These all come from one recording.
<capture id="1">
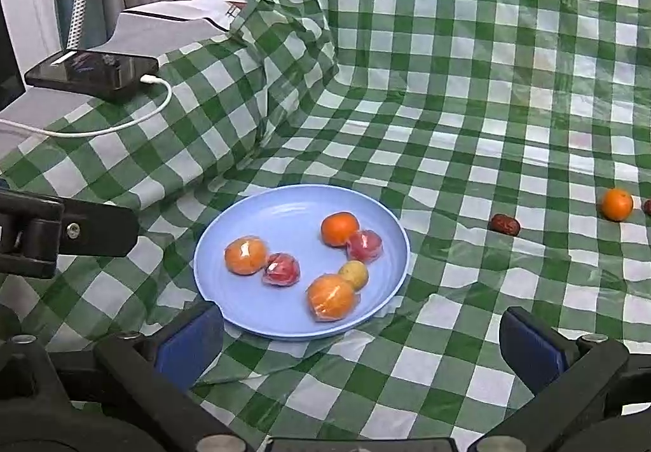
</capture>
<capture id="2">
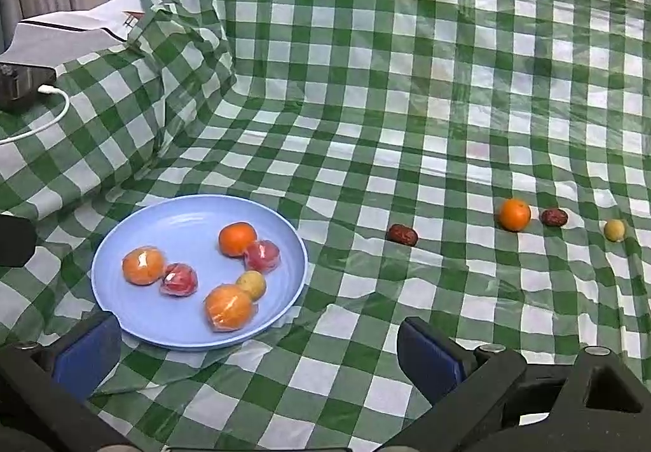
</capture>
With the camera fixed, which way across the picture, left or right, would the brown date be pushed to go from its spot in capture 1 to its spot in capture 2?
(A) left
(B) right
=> A
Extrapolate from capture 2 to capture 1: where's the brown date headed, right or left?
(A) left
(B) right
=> B
